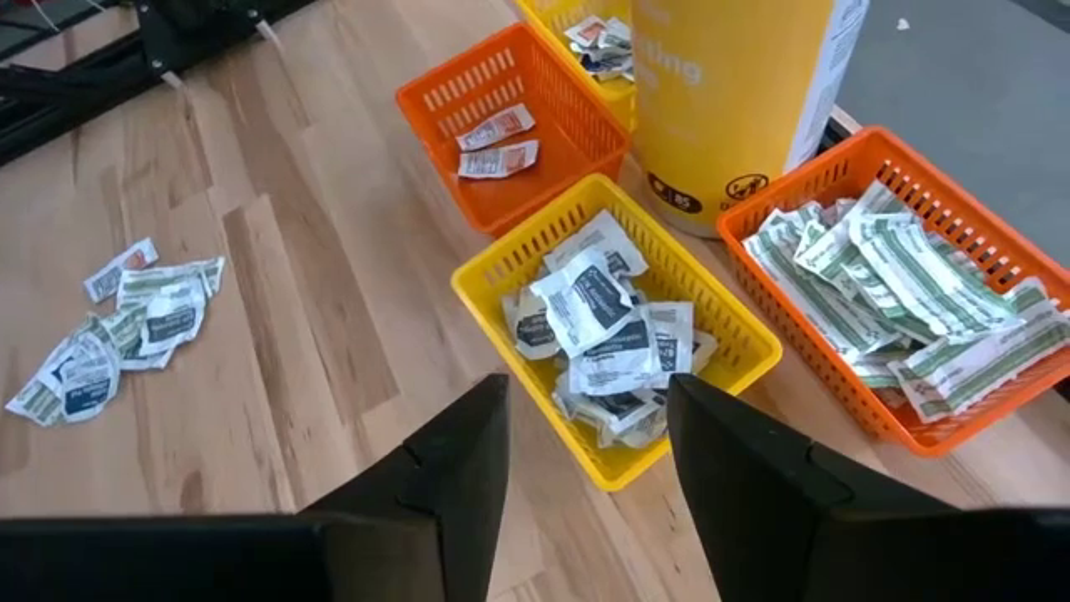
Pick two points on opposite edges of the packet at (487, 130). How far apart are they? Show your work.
True size ≈ 6.1 cm
Edges: (458, 142), (529, 114)
Apparent size = sqrt((529 - 458)^2 + (142 - 114)^2) = 76 px
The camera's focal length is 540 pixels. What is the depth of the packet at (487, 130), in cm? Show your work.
Depth = focal length * true size / apparent size = 540 * 6.1 / 76 = 43.3 cm
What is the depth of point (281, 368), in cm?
38.3
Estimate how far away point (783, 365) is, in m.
0.314
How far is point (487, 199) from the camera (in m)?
0.405
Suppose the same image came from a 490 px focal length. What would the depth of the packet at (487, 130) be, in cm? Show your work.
Depth = focal length * true size / apparent size = 490 * 6.1 / 76 = 39.3 cm
